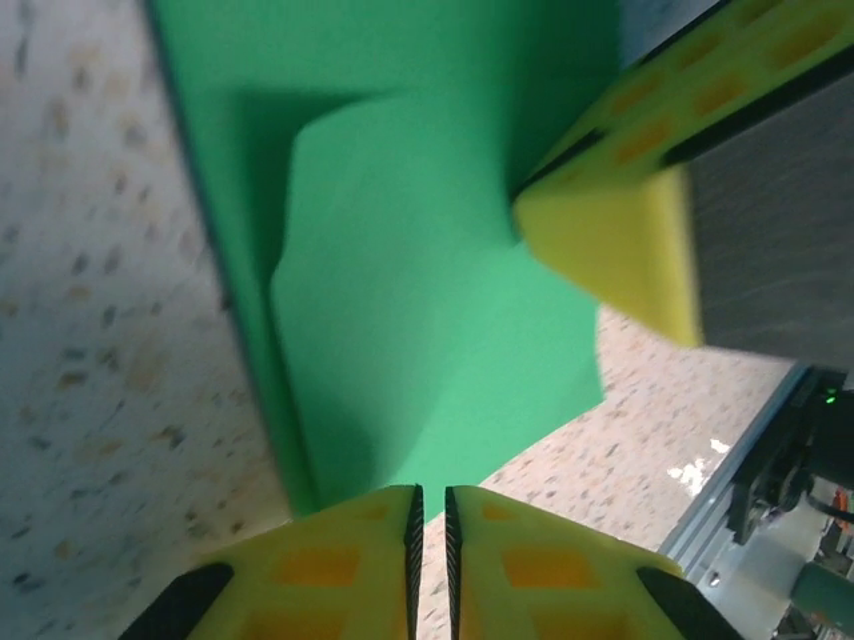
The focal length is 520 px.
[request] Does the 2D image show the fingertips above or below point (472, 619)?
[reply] above
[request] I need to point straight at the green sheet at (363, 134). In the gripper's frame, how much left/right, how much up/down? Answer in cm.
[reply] left: 1.1 and up: 6.2
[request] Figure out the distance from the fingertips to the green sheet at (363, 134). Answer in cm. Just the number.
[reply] 6.5
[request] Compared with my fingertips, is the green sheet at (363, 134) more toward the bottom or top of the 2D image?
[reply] top
